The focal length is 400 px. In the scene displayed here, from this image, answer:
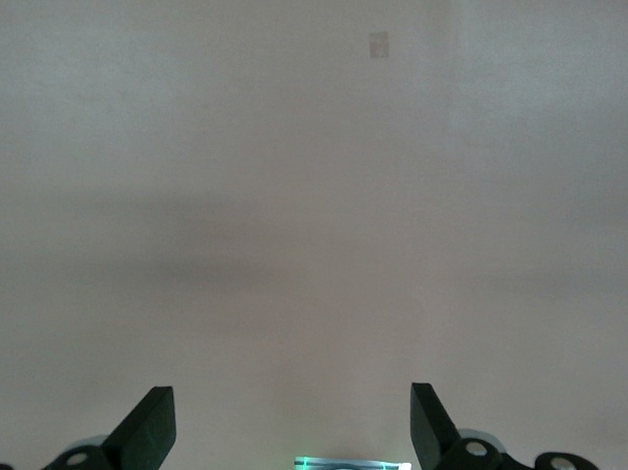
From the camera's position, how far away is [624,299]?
559 millimetres

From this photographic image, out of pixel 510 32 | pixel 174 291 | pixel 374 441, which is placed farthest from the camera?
pixel 374 441

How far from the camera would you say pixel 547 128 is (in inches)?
20.02

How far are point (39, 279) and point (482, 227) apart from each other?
2.133ft

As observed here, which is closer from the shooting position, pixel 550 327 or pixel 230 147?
pixel 230 147

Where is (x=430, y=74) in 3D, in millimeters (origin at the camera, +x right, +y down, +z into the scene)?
(146, -201, 500)

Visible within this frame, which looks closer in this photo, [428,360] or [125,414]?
[428,360]

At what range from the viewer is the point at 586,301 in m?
0.56

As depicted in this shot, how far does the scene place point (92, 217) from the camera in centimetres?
57.2

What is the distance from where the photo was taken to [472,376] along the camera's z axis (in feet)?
1.98

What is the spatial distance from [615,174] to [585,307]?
0.19m

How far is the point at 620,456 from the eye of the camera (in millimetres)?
623

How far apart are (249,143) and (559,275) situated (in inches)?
18.48

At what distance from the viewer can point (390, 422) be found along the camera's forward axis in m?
0.63

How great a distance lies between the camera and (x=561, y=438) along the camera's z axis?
62.1 cm

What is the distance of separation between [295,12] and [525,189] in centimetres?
37.3

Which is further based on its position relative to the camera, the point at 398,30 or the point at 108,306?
the point at 108,306

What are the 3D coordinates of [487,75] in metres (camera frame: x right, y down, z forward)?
(0.217, -0.200, 0.497)

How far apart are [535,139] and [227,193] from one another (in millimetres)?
414

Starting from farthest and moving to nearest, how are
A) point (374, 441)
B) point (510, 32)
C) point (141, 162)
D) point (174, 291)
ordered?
1. point (374, 441)
2. point (174, 291)
3. point (141, 162)
4. point (510, 32)

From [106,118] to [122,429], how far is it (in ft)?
1.70

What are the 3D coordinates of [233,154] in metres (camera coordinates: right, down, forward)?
(-0.107, -0.108, 0.537)

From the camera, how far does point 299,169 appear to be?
0.54 metres
